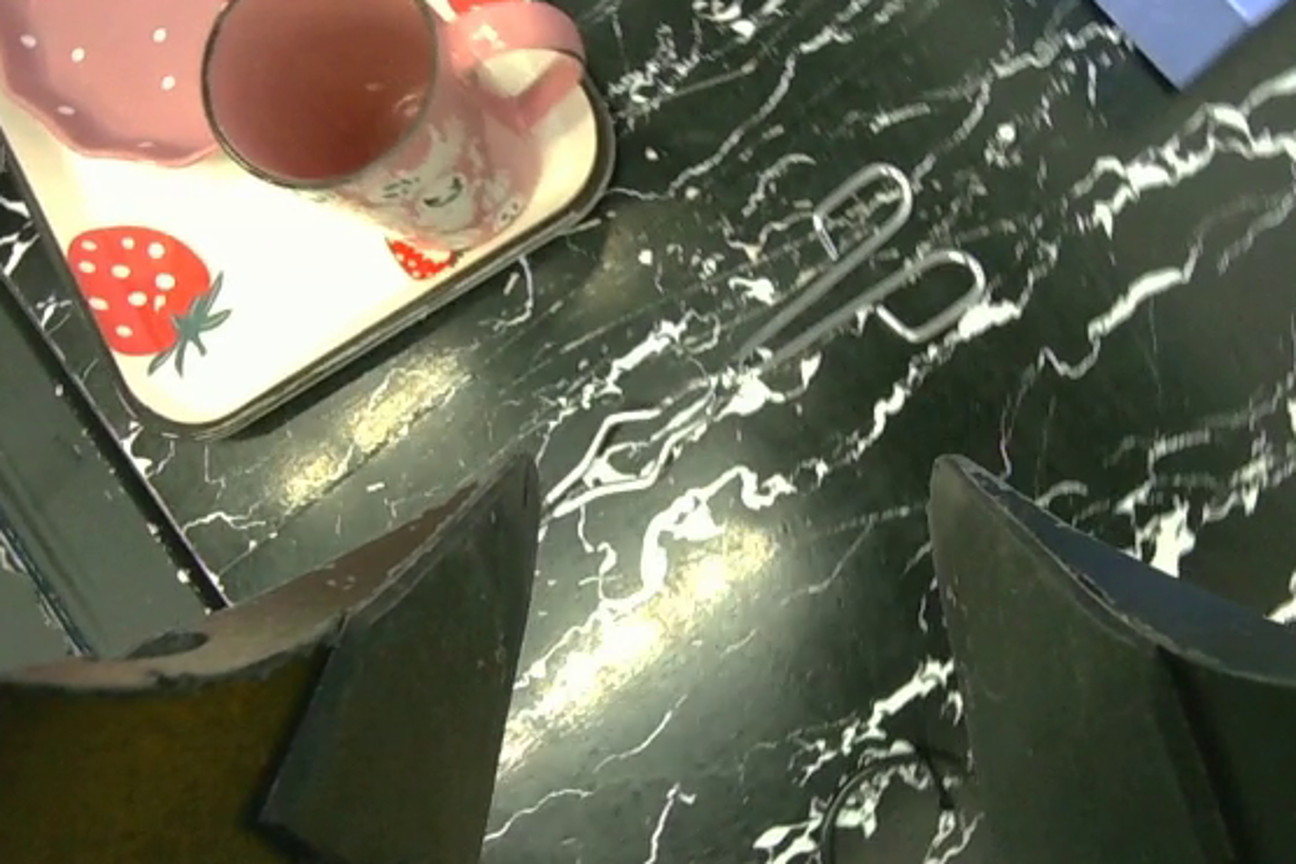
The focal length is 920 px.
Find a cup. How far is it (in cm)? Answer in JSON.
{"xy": [348, 96], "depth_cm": 37.5}
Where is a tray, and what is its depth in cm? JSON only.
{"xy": [292, 287], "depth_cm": 43.3}
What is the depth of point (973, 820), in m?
0.387
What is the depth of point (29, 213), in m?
0.456
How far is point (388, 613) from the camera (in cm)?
8.6
